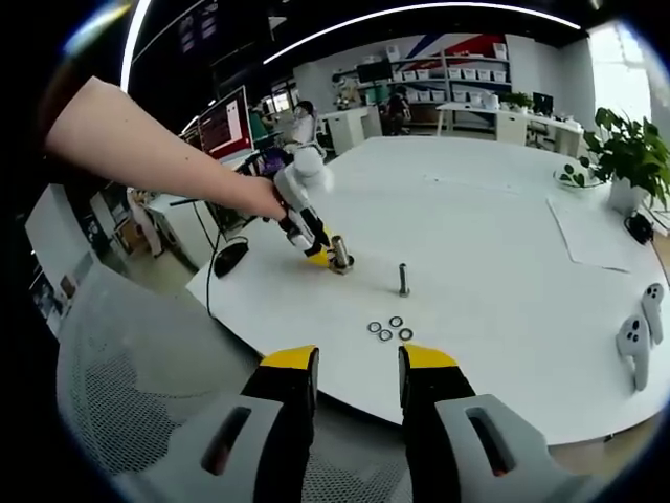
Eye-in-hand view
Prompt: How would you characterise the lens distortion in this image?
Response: The image has strong fisheye distortion, with dark, curved borders at the edges.

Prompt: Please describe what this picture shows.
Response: A wide-angle view from a gripper shows a white table with metal bolt-like parts, four small dark rings, a plant and white controllers, while a person's arm reaches in from the left holding another gripper device, with an office or laboratory in the background.

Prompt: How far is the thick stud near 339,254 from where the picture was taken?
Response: 0.365 meters

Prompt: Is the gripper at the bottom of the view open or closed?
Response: It is open.

